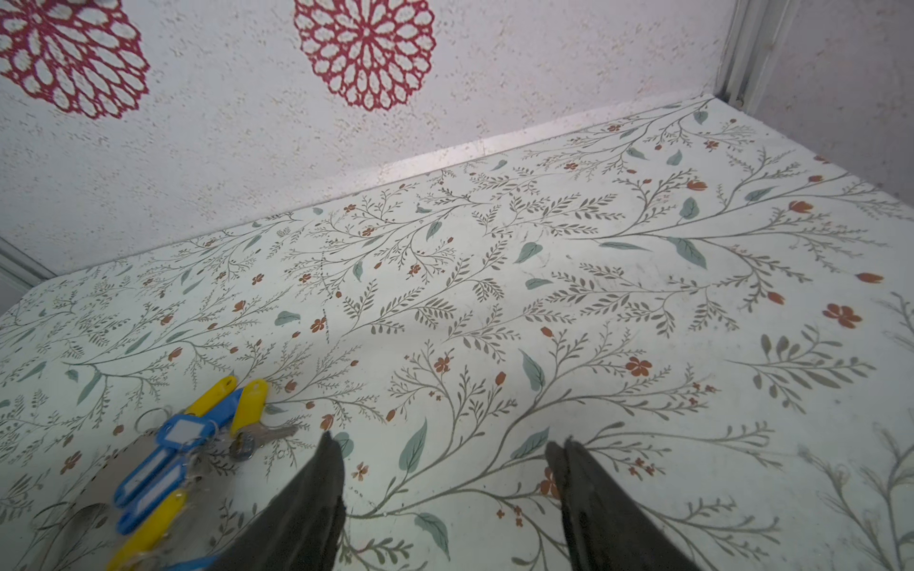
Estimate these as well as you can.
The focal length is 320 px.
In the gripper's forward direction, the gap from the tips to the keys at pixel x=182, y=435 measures 96 mm.
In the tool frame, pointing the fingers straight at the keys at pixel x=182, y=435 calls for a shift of 191 mm to the left and 109 mm down.
